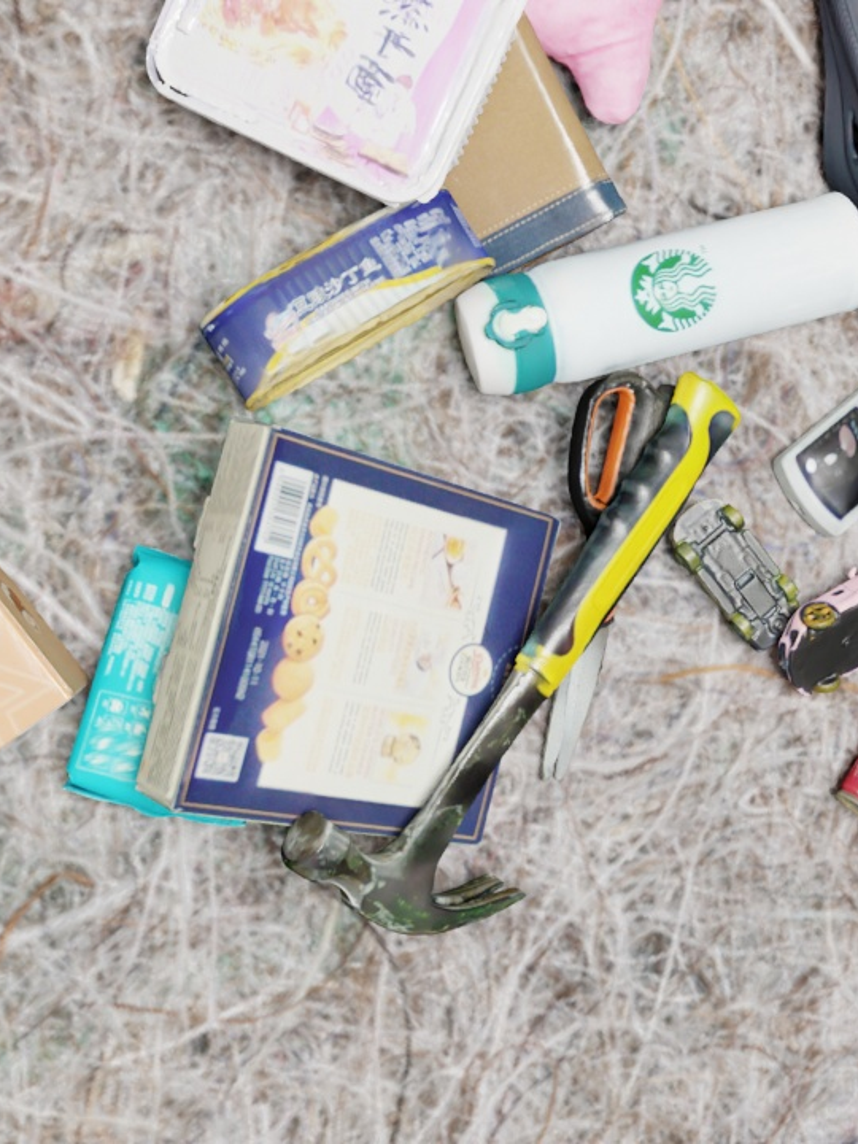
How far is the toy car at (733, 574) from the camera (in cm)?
81.3
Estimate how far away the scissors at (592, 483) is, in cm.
80.2
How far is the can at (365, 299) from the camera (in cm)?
74.0
